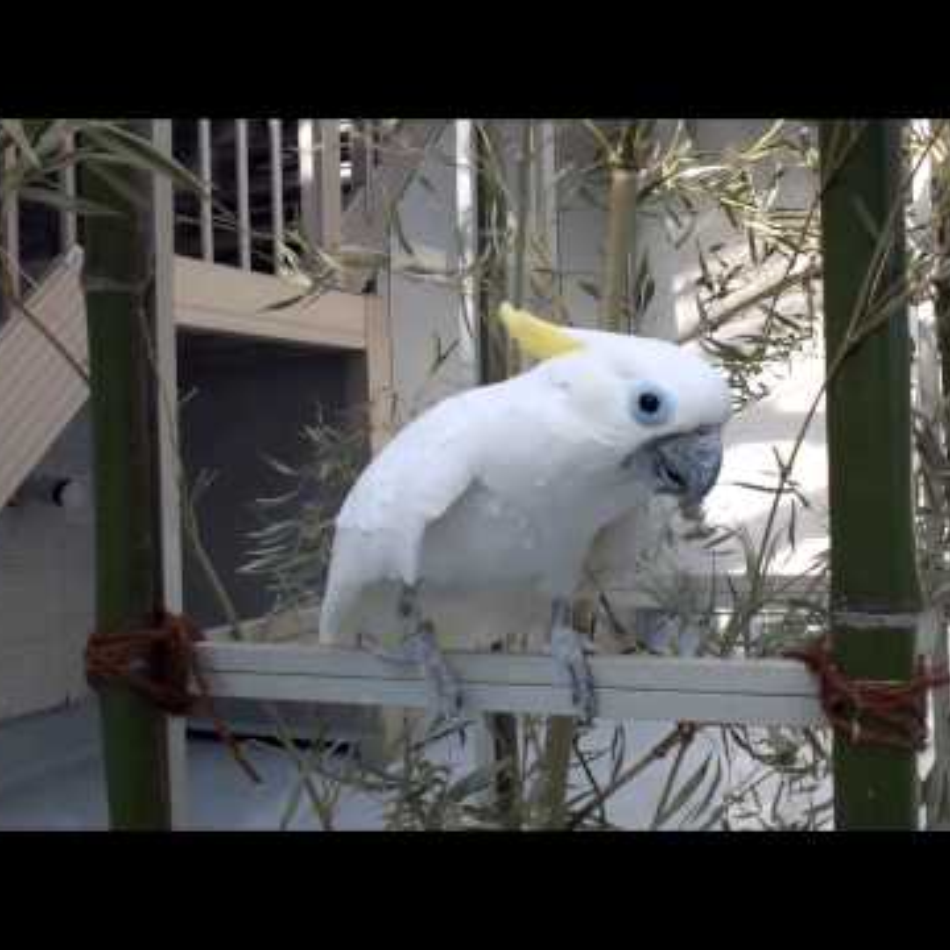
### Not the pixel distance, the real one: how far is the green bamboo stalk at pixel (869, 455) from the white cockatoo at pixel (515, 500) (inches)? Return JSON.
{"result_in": 10.9}

